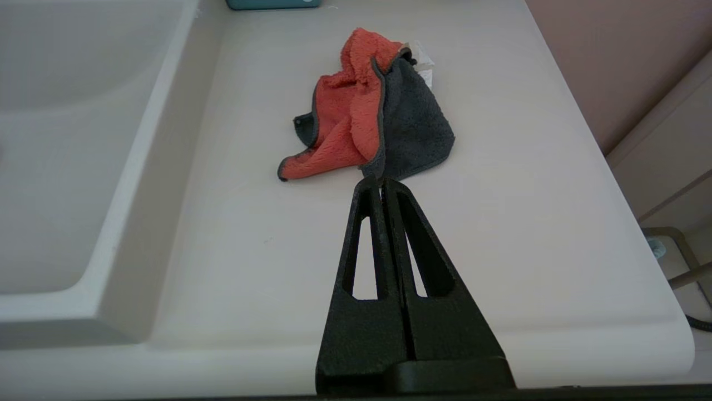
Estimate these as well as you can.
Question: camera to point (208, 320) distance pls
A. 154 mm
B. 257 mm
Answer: B

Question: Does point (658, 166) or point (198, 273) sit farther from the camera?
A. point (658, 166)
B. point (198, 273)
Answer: A

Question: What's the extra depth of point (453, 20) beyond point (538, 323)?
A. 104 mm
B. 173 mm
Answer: B

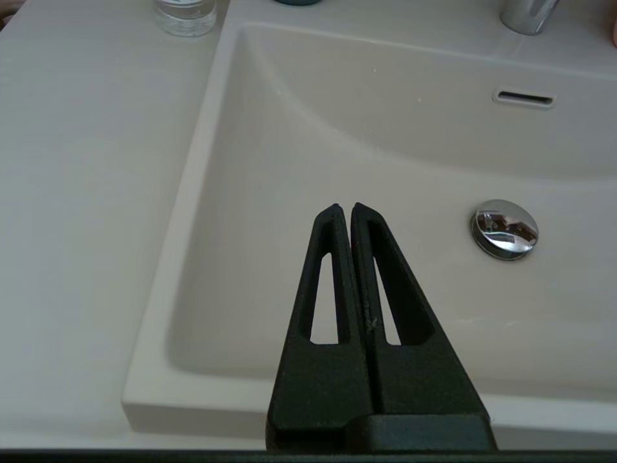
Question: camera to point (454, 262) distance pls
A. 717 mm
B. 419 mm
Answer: B

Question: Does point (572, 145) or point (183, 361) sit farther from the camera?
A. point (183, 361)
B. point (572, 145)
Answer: B

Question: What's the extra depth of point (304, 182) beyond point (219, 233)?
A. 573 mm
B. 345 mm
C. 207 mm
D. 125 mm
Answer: D

